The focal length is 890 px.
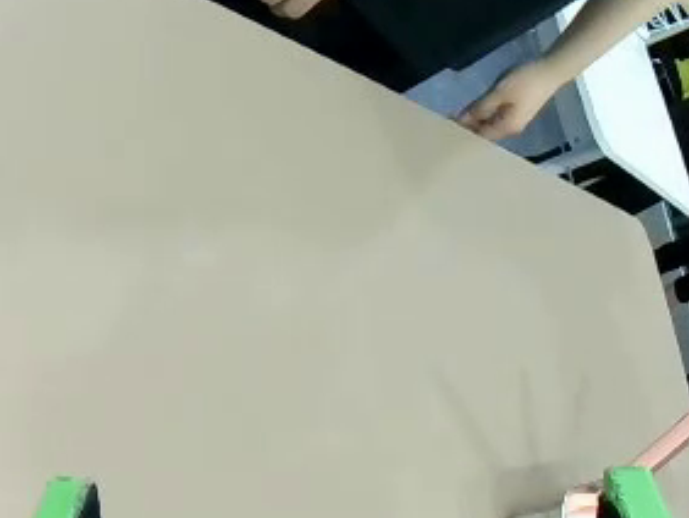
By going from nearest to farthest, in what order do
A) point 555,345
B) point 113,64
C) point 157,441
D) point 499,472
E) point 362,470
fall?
1. point 157,441
2. point 113,64
3. point 362,470
4. point 499,472
5. point 555,345

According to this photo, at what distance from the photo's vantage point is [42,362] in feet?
1.25

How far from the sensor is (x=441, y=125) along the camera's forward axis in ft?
2.62

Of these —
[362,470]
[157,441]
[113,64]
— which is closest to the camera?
[157,441]

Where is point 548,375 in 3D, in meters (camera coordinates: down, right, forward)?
(0.109, 0.191, 0.810)

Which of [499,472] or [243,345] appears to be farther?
[499,472]

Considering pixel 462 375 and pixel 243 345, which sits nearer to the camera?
pixel 243 345

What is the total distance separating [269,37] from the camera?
0.62m

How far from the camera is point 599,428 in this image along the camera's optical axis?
87.9 centimetres

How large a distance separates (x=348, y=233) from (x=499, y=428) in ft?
0.71

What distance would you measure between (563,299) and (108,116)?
573 millimetres

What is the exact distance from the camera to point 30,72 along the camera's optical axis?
426 millimetres

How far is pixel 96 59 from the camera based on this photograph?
0.47 metres

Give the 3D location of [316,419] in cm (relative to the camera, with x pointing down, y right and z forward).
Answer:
(9.5, -1.7, 52.1)

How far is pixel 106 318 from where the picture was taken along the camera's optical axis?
41.9 cm

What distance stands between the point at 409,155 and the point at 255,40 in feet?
0.60

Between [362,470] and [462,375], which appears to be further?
[462,375]

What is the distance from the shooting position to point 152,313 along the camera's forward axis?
0.44 meters

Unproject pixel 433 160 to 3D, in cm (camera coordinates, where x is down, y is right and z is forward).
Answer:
(-8.5, 7.7, 76.1)

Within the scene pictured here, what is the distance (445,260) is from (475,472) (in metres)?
0.17

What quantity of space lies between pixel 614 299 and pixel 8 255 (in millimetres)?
818

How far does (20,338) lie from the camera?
0.38 meters

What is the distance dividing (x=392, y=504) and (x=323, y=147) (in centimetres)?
25.0
